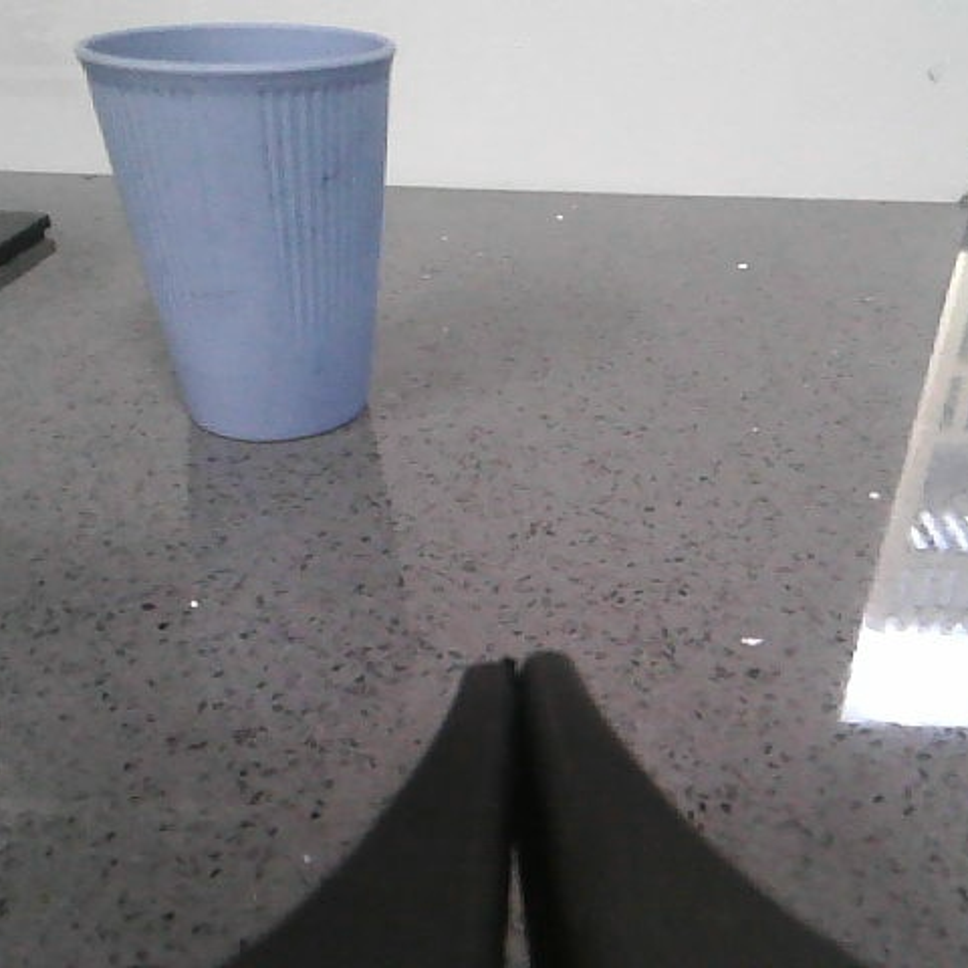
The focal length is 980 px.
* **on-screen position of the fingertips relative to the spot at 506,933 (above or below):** above
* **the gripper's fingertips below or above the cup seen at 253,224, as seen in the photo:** below
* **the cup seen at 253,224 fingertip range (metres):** 0.180
